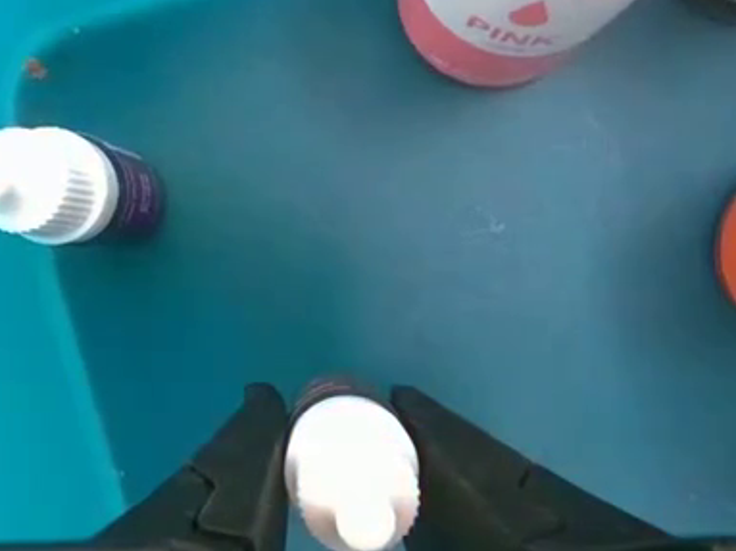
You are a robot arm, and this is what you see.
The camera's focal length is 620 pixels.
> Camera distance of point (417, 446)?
8.6 centimeters
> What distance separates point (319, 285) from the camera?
12.7 centimeters
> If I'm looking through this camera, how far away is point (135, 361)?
12.7 centimeters
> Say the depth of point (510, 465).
7.7 centimeters
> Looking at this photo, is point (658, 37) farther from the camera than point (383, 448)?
Yep
